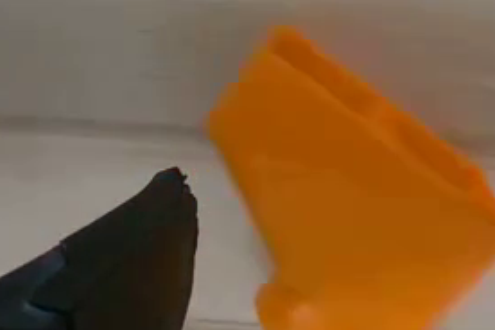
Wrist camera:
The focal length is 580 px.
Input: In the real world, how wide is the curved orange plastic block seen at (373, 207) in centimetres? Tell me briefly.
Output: 6.0 cm, roughly.
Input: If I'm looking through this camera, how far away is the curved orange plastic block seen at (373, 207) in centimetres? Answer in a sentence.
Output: It's about 11.1 cm away.
